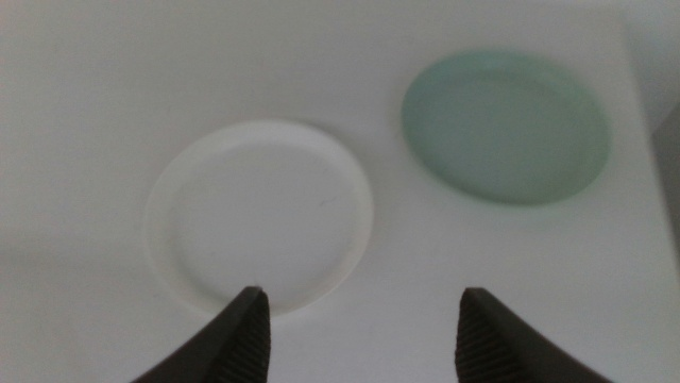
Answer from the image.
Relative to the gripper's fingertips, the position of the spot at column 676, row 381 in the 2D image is lower.
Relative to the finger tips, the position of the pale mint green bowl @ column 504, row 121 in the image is higher.
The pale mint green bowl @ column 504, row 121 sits 37.6 cm from the gripper's fingertips.
